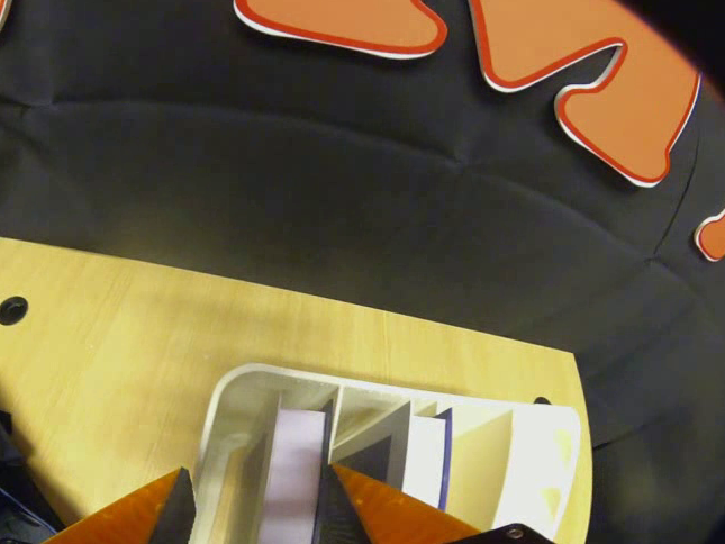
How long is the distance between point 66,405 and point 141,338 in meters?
0.134

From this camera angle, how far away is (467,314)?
524 mm

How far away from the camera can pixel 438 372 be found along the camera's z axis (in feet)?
1.649

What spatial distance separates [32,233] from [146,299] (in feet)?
0.759

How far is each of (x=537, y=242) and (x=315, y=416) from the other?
0.297 m

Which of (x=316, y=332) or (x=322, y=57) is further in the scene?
(x=316, y=332)

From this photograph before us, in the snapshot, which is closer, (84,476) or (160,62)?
(160,62)

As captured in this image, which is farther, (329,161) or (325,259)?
(325,259)

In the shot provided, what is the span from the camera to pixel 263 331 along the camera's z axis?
0.446 m

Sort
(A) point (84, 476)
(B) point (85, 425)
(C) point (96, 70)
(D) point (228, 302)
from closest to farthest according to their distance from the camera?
(C) point (96, 70) → (A) point (84, 476) → (B) point (85, 425) → (D) point (228, 302)

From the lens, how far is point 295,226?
14.09 inches

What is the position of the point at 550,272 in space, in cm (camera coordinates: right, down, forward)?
(22.7, -0.7, 39.1)

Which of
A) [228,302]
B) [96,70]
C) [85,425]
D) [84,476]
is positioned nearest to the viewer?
[96,70]

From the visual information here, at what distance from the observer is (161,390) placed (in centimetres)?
33.5

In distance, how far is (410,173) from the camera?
0.285m

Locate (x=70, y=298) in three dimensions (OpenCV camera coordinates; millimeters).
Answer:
(-386, 30, 367)

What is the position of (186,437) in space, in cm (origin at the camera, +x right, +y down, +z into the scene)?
(-17.7, 19.8, 30.8)

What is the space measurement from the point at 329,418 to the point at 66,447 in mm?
315

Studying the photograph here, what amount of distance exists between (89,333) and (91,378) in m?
0.073

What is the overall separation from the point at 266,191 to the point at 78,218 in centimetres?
26.1

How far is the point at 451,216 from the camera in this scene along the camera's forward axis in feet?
1.073

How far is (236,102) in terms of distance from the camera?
222 mm

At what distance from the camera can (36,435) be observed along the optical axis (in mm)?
229
